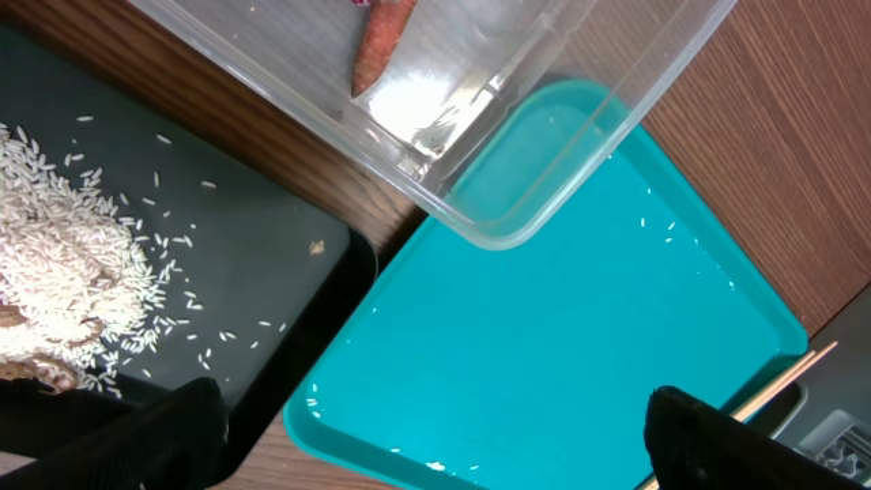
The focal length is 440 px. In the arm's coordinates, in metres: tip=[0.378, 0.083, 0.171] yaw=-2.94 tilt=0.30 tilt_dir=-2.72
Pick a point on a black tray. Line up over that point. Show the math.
Black tray: at (255, 272)
Where the gripper would land: (346, 190)
Gap right in the image ≈ -0.055 m
Gap up in the image ≈ -0.043 m
Image right, in the arm's axes = (cos(yaw), sin(yaw)) = (cos(-2.94), sin(-2.94)) = (-0.980, -0.200)
Image up, in the arm's axes = (-sin(yaw), cos(yaw)) = (0.200, -0.980)
Move = gap right × image right + gap up × image up = -0.055 × (-0.980, -0.200) + (-0.043) × (0.200, -0.980) = (0.045, 0.053) m
Goal = tip + move = (0.378, 0.083) + (0.045, 0.053) = (0.423, 0.136) m
Distance to move = √(0.045² + 0.053²) = 0.070 m
Already lined up (within 0.02 m)? 0.070 ≥ 0.02, so no
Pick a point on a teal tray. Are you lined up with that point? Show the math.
Teal tray: at (500, 355)
Where the gripper would land: (346, 190)
Gap right in the image ≈ 0.105 m
Gap up in the image ≈ -0.133 m
Image right, in the arm's axes = (cos(yaw), sin(yaw)) = (cos(-2.94), sin(-2.94)) = (-0.980, -0.200)
Image up, in the arm's axes = (-sin(yaw), cos(yaw)) = (0.200, -0.980)
Move = gap right × image right + gap up × image up = 0.105 × (-0.980, -0.200) + (-0.133) × (0.200, -0.980) = (-0.130, 0.109) m
Goal = tip + move = (0.378, 0.083) + (-0.130, 0.109) = (0.248, 0.192) m
Distance to move = √((-0.130)² + 0.109²) = 0.170 m
Lined up (within 0.02 m)? 0.170 ≥ 0.02, so no
